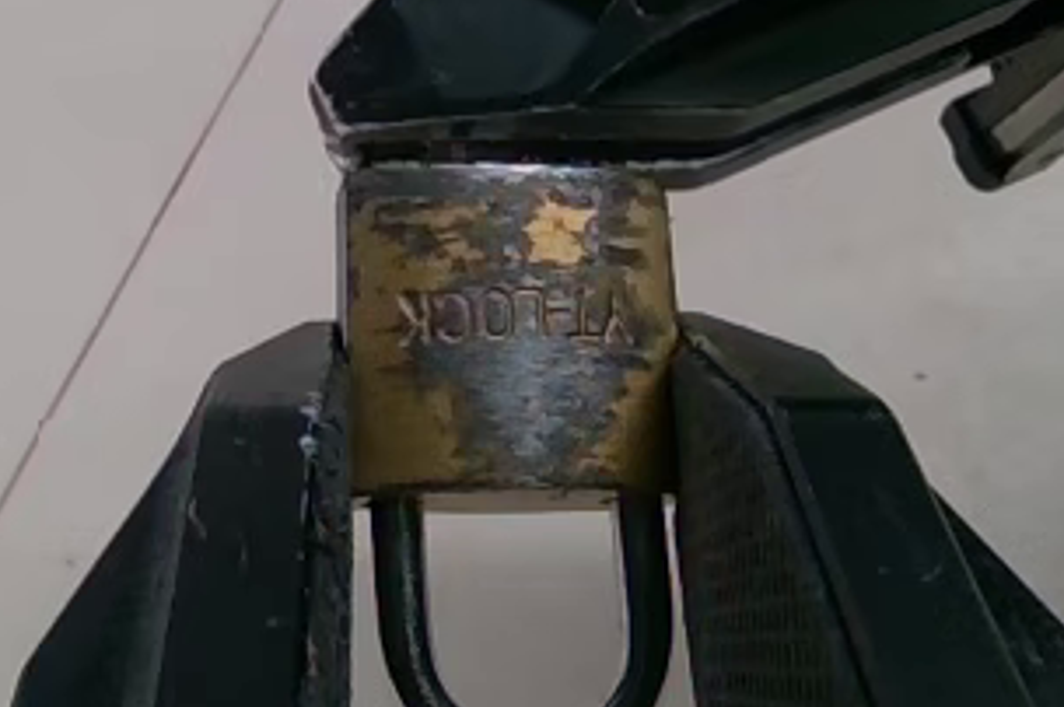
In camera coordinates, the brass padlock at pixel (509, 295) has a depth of 9.6 centimeters.
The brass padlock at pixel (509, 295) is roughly 2.3 centimeters across.
